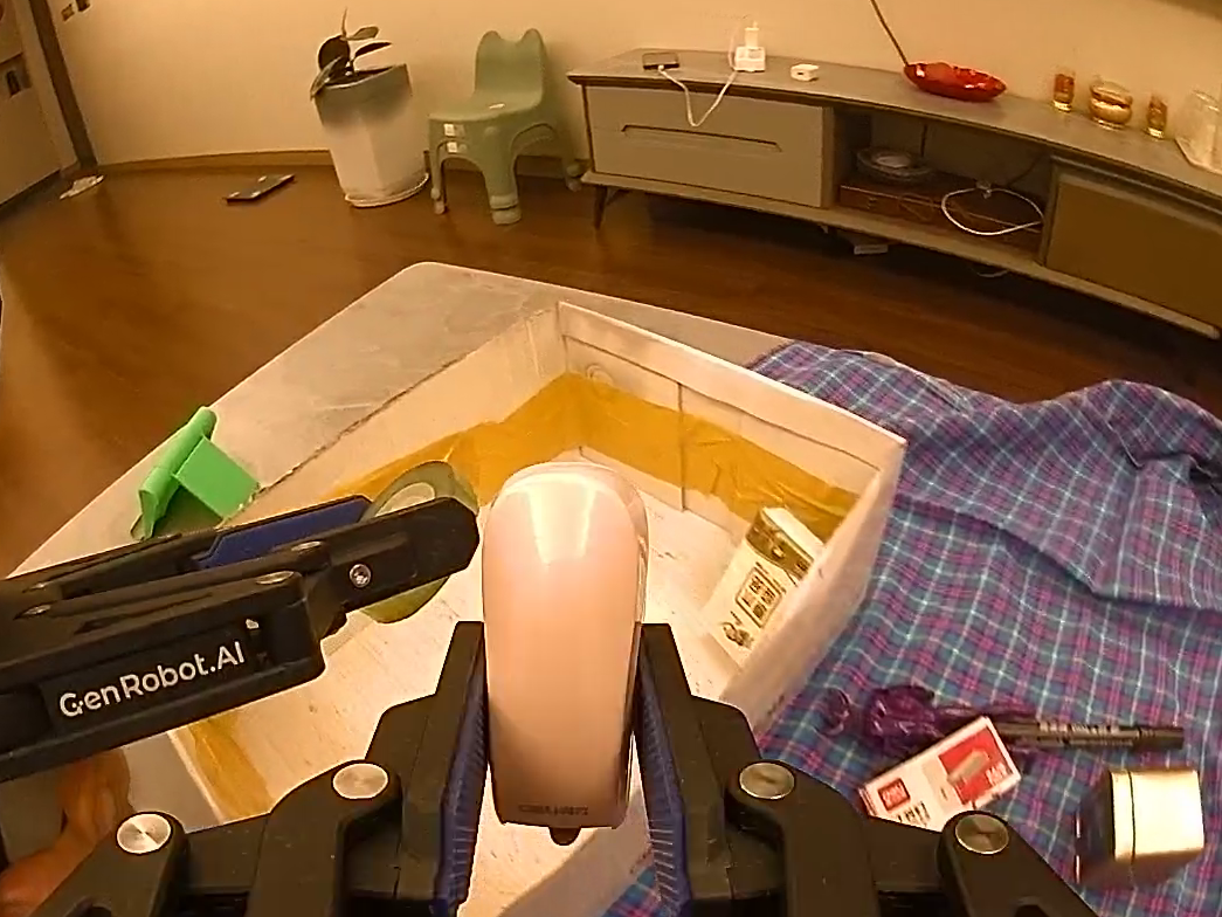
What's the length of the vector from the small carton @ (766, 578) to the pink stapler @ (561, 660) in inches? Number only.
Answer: 10.1
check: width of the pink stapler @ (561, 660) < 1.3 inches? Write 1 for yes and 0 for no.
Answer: 1
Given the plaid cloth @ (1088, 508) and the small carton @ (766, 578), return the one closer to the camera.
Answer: small carton
